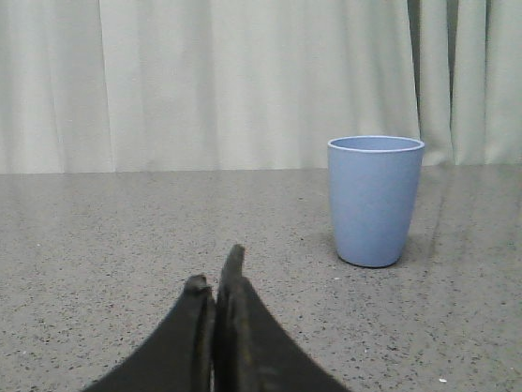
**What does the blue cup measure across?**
About 6.9 cm

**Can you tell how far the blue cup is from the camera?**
About 37.4 cm

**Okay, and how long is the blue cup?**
About 12.3 cm

